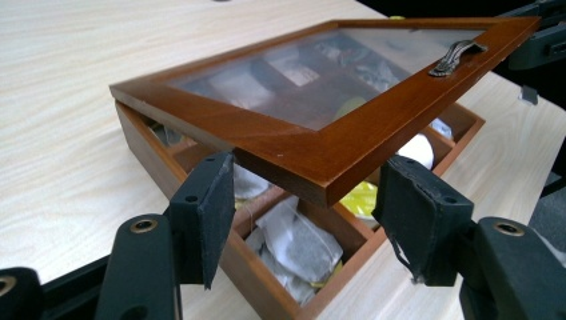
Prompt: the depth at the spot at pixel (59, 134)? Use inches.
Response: 9.5in

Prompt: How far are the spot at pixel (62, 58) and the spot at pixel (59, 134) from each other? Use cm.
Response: 11.7cm

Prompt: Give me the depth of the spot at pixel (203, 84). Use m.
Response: 0.210m

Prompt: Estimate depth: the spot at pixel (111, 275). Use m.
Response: 0.053m

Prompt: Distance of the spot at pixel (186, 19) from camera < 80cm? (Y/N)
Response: Y

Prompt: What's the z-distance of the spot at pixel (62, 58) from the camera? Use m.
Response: 0.304m

